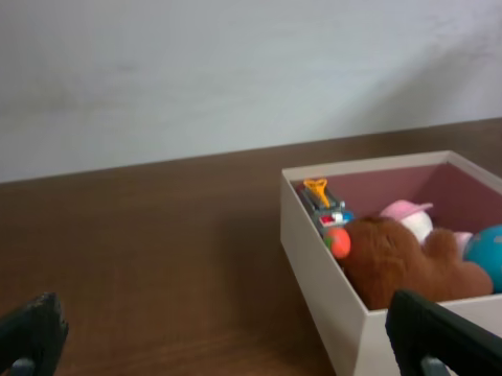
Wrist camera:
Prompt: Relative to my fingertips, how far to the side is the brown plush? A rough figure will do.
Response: From here, 118 mm to the right.

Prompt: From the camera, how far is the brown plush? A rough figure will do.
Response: 250 mm, roughly.

